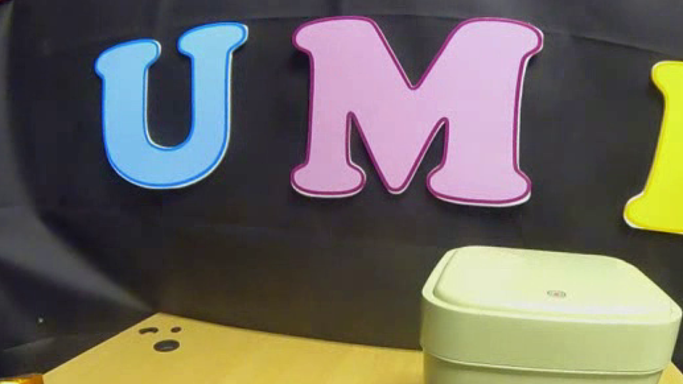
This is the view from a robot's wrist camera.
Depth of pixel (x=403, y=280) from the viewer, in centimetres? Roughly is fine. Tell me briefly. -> In camera coordinates, pixel (x=403, y=280) has a depth of 66 centimetres.
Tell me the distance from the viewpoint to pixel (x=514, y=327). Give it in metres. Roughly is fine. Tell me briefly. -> Looking through the camera, pixel (x=514, y=327) is about 0.24 metres away.
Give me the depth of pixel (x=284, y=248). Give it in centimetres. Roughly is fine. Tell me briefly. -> The distance between the lens and pixel (x=284, y=248) is 70 centimetres.
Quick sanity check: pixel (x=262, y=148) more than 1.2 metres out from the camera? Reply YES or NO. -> NO.
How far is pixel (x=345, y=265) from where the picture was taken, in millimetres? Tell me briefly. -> The range from the camera to pixel (x=345, y=265) is 681 millimetres.
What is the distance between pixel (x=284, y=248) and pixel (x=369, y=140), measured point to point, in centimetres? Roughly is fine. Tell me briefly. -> The distance from pixel (x=284, y=248) to pixel (x=369, y=140) is 25 centimetres.
